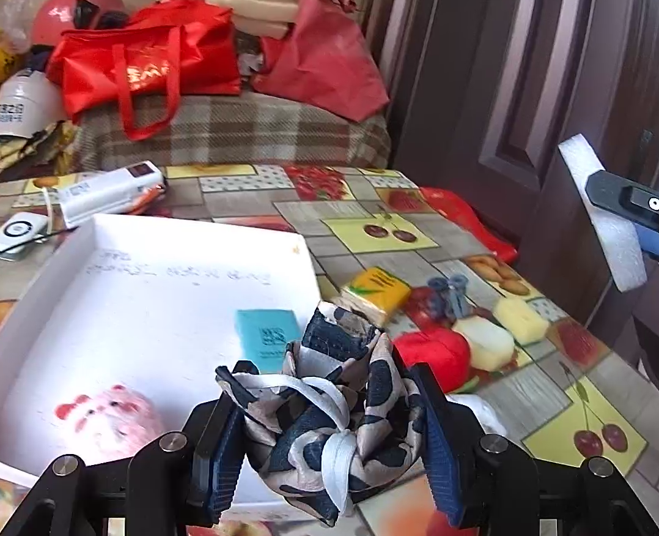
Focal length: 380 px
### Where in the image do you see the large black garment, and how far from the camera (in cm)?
large black garment not found

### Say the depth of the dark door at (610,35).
50.7 centimeters

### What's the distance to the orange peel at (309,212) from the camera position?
orange peel not visible

